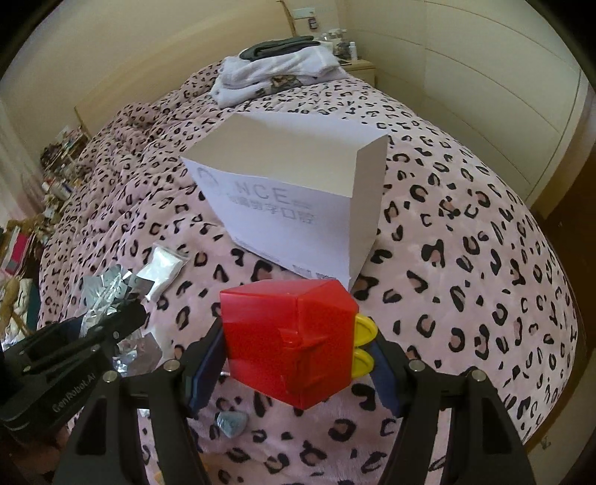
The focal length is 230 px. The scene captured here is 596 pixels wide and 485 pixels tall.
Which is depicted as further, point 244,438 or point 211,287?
point 211,287

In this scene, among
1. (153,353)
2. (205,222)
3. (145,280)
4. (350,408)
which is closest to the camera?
(153,353)

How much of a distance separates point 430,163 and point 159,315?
57.9cm

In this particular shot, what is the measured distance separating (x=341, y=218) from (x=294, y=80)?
0.820 metres

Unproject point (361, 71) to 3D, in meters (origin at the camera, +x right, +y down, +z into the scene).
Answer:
(0.453, -1.236, 1.096)

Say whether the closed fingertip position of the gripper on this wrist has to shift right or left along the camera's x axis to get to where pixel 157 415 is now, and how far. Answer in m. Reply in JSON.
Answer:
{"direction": "left", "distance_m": 0.040}

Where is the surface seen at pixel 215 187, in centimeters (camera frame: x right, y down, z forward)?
(-8.0, -7.3, 22.0)

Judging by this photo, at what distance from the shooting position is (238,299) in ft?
0.303

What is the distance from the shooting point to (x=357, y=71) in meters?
1.094

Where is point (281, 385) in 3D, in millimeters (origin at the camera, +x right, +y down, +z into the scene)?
(-5, 51, 81)

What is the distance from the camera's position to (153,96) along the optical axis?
102.7 centimetres

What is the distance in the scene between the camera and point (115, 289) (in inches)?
5.09

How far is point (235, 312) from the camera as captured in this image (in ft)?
0.306

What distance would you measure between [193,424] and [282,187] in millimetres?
346

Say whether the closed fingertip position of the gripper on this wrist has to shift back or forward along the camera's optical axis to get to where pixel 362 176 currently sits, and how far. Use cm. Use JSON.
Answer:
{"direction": "forward", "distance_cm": 5.2}

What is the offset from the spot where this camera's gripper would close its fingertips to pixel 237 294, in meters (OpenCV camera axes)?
(-0.024, -0.022, -0.037)

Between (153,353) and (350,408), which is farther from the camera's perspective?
(350,408)

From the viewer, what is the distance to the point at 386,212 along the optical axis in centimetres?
34.2

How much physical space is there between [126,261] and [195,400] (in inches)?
19.17

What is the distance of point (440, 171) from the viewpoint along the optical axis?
360 millimetres

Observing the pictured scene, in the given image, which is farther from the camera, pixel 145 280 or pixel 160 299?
pixel 160 299

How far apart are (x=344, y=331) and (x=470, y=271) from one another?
314 mm

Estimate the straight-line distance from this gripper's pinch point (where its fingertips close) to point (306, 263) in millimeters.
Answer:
148

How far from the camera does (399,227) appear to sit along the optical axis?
32.3 cm

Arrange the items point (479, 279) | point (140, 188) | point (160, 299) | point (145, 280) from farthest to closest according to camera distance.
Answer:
point (140, 188), point (160, 299), point (479, 279), point (145, 280)

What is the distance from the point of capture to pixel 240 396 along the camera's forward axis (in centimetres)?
26.1

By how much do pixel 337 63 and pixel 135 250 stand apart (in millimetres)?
903
